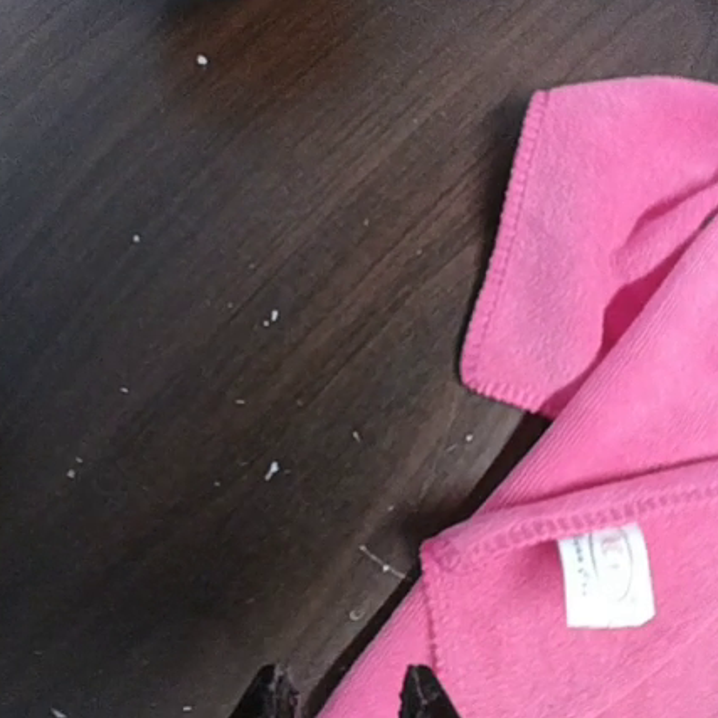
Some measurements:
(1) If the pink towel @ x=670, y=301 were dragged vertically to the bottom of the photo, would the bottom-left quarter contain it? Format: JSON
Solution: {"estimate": "no"}
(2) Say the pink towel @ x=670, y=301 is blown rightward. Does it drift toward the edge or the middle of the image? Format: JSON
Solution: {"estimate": "the edge"}
